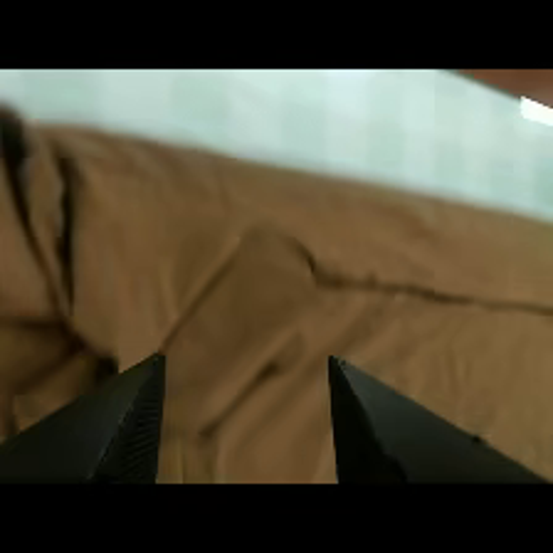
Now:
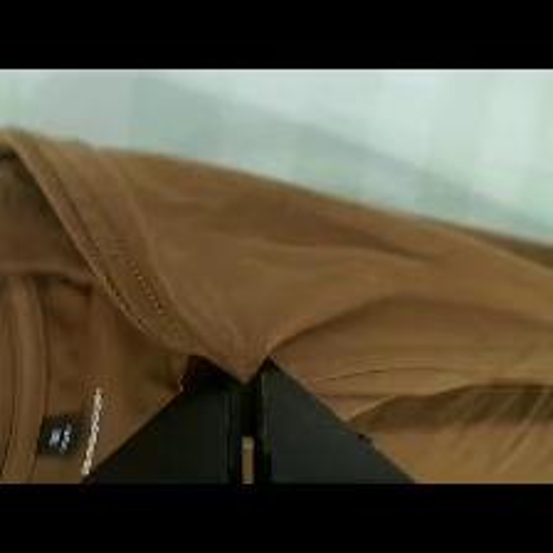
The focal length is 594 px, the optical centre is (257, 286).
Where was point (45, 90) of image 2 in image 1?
out of view
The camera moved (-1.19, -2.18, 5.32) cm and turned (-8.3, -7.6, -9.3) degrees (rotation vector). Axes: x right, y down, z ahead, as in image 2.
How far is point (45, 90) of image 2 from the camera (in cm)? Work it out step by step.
Same point in image 1: out of view, so can't triangulate
Estimated depth ≈ 21.8 cm
